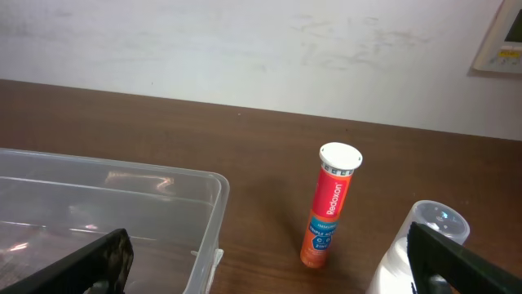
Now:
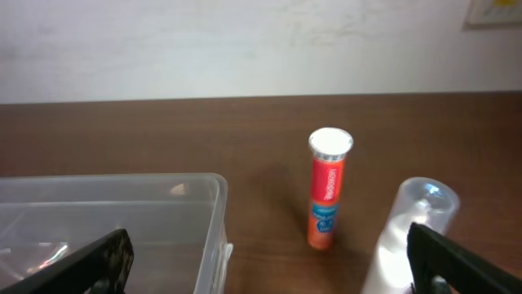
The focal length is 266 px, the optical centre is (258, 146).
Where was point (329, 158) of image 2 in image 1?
[337, 172]
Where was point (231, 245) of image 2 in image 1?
[221, 251]
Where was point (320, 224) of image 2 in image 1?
[316, 240]
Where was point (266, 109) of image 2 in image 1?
[270, 123]
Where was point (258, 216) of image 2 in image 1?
[251, 226]
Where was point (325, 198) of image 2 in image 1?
[327, 213]
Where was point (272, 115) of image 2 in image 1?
[276, 130]
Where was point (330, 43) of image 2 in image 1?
[341, 69]
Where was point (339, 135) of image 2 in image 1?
[350, 150]
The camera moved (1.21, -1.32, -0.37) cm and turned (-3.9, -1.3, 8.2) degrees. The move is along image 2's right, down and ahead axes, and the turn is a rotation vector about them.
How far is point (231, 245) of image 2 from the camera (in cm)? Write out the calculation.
Same point in image 1: (221, 251)
Lens distortion: small
Without the rotation = (221, 251) rotated by (3.9, 1.3, -8.2) degrees = (242, 234)
Parallax in x = 242 - 231 = 11 px
Pixels from centre = 242 - 258 = -16 px
Depth = (focal length * move right - pixels from centre * move ahead) / parallax = (266 * 1.21 - (-16) * (-0.37)) / 11 = (321.86 - 5.92) / 11 = 315.94 / 11 = 28.7 cm
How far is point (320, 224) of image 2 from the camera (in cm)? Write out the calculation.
Same point in image 1: (316, 240)
Lens distortion: small
Without the rotation = (316, 240) rotated by (3.9, 1.3, -8.2) degrees = (332, 211)
Parallax in y = 211 - 224 = -13 px
Pixels from centre = 211 - 146 = 65 px
Depth = (focal length * move down - pixels from centre * move ahead) / parallax = (266 * (-1.32) - 65 * (-0.37)) / (-13) = (-351.12 - (-24.05)) / (-13) = -327.07 / (-13) = 25.2 cm
